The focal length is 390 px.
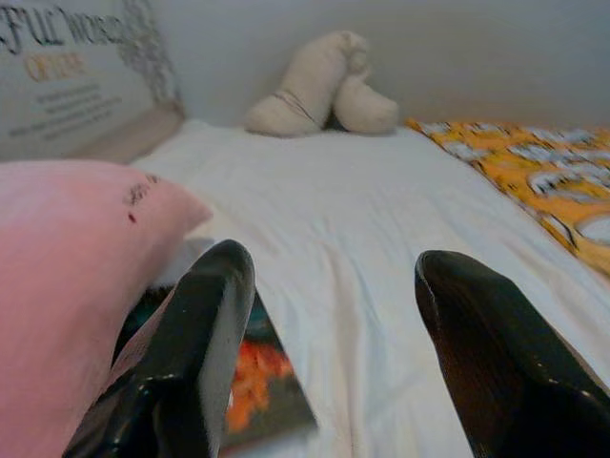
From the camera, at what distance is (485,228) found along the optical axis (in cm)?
60.2

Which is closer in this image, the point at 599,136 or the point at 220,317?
the point at 220,317

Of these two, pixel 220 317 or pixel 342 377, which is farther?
pixel 342 377

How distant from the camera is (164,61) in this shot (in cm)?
126.0

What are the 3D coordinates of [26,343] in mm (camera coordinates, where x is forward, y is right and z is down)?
(215, -154, 65)

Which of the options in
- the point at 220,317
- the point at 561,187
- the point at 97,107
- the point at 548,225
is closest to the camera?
the point at 220,317

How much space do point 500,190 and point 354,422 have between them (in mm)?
614

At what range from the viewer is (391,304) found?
0.42m

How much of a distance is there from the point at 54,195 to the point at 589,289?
1.890 ft

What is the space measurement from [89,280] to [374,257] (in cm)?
34.7

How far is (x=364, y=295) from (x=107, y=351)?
26.6cm

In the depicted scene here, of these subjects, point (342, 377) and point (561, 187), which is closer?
point (342, 377)

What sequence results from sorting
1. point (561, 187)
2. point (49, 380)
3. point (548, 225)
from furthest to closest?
1. point (561, 187)
2. point (548, 225)
3. point (49, 380)

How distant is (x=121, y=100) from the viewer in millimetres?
965

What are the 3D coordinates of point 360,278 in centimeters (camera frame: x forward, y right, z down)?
(46.8, 6.9, 6.3)

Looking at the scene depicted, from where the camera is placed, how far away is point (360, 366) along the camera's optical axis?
341mm

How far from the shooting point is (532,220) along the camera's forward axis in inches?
24.60

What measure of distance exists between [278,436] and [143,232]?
0.21 meters

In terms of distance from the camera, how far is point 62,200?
32.8 centimetres

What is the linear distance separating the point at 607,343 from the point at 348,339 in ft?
0.83

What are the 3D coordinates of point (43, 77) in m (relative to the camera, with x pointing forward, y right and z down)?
(0.697, -0.471, -0.270)

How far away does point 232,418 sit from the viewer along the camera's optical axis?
28.5 cm

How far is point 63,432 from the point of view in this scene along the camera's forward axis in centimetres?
20.9
